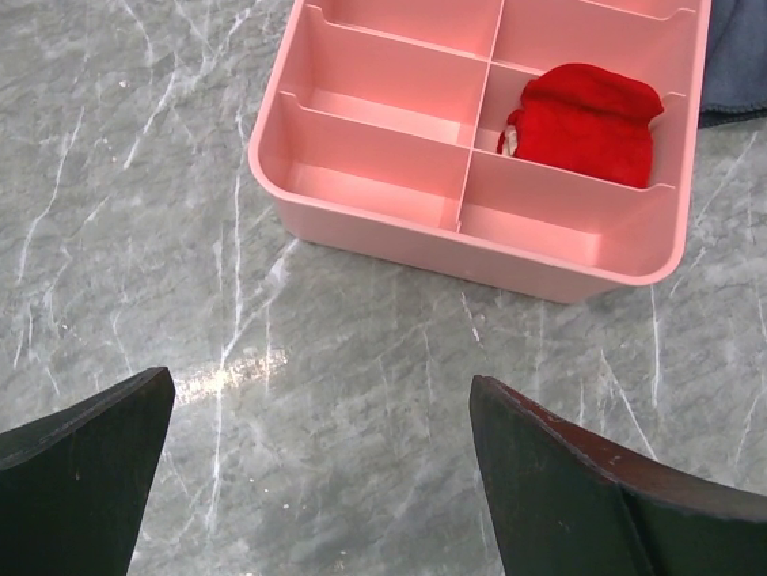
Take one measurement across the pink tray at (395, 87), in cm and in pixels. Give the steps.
Actual span ≈ 24.3 cm
Edge pixels: (250, 147), (694, 147)
Apparent span = 694 − 250 = 444 px
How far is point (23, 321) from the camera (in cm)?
34.1
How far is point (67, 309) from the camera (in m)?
0.344
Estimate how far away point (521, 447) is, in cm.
10.6
